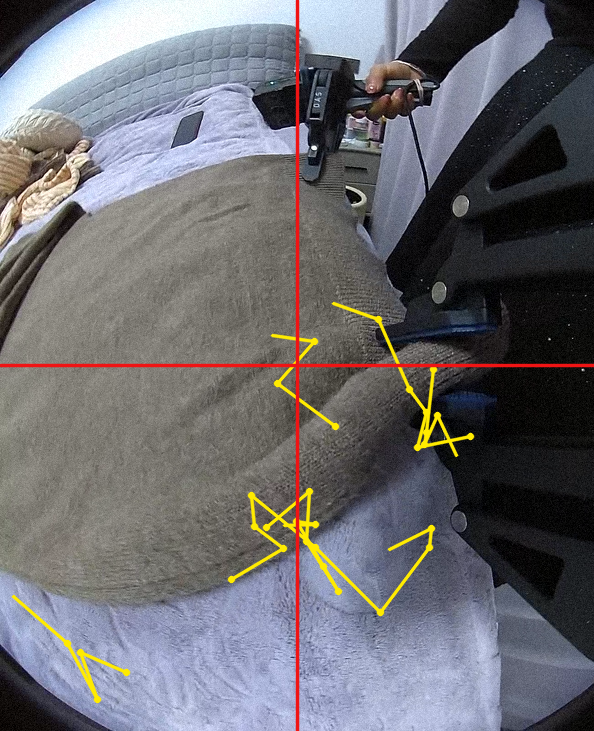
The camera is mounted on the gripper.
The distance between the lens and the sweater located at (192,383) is 116 mm.
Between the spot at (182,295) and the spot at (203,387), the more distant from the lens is the spot at (182,295).
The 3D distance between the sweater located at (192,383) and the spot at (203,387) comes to 6 mm.
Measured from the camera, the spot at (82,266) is 184 mm away.
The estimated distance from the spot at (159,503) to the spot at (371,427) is 84 mm.
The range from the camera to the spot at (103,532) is 78 mm.
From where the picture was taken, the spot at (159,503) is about 87 mm away.
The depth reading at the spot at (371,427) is 86 mm.
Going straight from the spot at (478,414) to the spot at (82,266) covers 299 mm.
